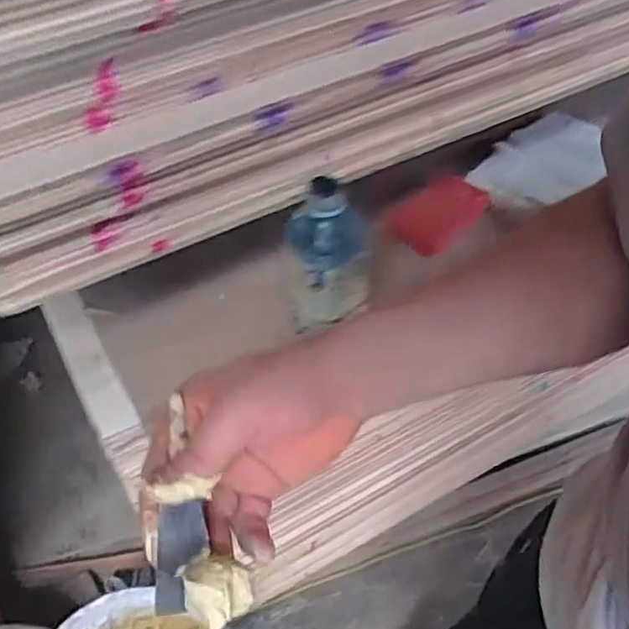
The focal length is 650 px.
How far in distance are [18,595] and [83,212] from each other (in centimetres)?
116.5

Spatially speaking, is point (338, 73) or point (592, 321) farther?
point (338, 73)

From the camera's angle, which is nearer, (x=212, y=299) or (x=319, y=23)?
(x=319, y=23)

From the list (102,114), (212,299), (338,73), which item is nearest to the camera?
(102,114)

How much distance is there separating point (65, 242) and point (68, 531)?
1168 millimetres

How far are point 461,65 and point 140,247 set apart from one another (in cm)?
29.7

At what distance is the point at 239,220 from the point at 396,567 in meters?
1.02

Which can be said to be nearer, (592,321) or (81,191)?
(592,321)

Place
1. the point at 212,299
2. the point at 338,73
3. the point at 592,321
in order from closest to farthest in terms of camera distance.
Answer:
the point at 592,321 → the point at 338,73 → the point at 212,299

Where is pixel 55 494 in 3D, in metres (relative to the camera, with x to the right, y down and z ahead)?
(-0.612, 0.435, 1.526)

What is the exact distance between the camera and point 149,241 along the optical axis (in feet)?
1.76

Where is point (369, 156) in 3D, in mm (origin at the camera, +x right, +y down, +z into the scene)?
(49, -132, 587)

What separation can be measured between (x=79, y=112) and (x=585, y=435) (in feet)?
4.36

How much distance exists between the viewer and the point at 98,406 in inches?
26.57

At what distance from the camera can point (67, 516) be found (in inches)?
58.63

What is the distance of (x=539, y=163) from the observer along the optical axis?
2.640 feet

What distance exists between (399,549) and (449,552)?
0.11m

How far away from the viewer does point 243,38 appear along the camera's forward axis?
0.47 m

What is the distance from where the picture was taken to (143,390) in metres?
0.65

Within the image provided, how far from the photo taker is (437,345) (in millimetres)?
383

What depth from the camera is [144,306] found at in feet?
2.32

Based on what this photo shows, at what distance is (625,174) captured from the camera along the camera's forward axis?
1.108 feet

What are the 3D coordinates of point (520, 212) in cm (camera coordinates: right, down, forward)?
(24.5, -11.4, 78.3)
